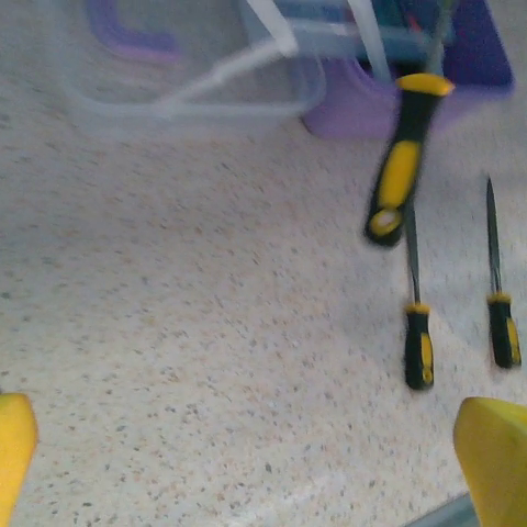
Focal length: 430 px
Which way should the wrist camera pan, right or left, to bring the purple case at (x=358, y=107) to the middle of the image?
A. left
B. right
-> B
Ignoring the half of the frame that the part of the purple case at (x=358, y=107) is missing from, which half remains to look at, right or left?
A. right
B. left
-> A
